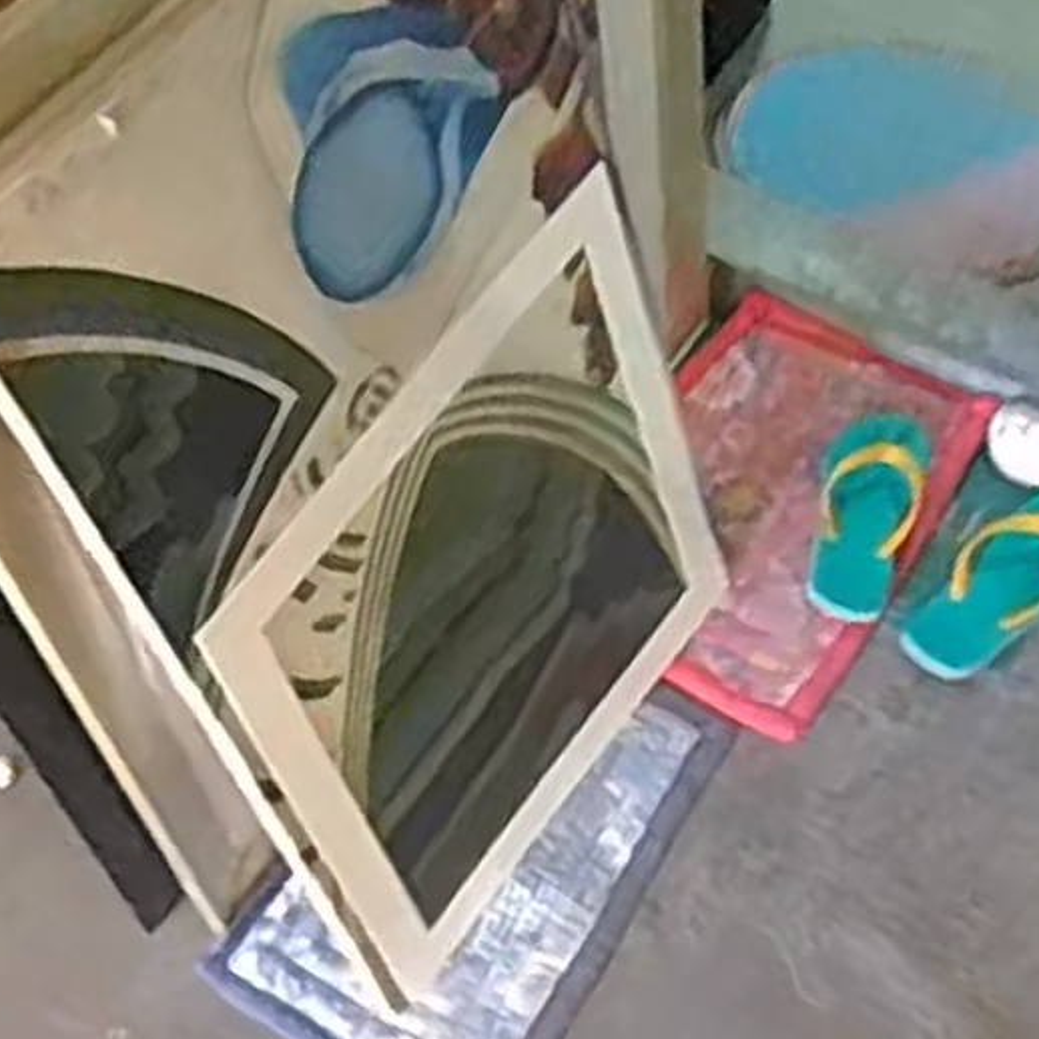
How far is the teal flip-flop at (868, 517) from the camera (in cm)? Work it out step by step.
Endpoints: (887, 410), (846, 624)
True span ≈ 24.3 cm
Span in pixels = √((887 - 846)² + (624 - 410)²) = 218 px
Focal length ≈ 1540 px
Depth = focal length × true span / span in pixels = 1540 × 24.3 / 218 = 171.7 cm
